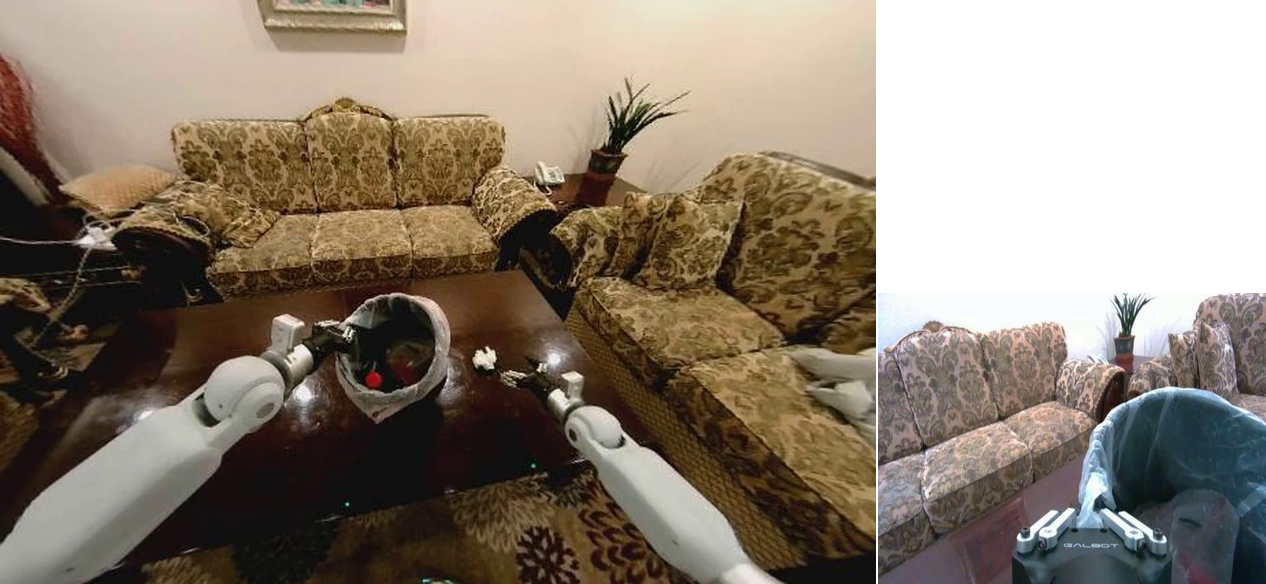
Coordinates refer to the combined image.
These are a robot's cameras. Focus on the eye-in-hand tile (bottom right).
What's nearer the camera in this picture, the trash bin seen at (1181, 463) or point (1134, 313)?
the trash bin seen at (1181, 463)
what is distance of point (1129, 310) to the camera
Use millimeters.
approximately 2387mm
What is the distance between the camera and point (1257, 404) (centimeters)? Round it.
approximately 128cm
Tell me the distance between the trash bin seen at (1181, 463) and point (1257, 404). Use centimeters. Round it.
approximately 146cm
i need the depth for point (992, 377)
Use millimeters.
approximately 1609mm
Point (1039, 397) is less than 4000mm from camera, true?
yes
